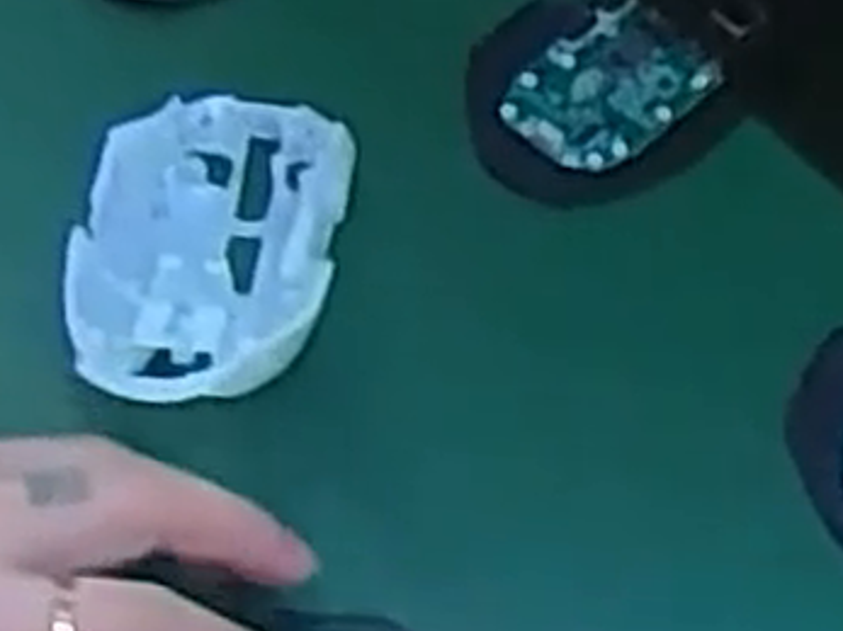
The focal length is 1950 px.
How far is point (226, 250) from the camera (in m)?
0.518
